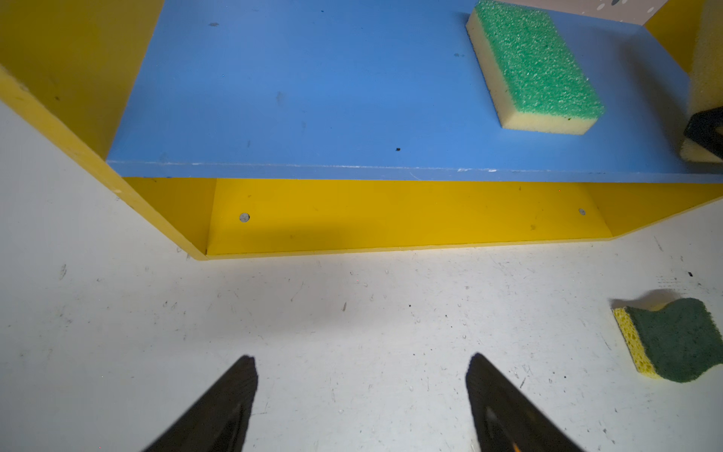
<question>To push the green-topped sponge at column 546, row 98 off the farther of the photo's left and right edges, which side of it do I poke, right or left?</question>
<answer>right</answer>
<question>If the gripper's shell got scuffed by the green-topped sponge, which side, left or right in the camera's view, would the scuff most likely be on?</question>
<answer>right</answer>
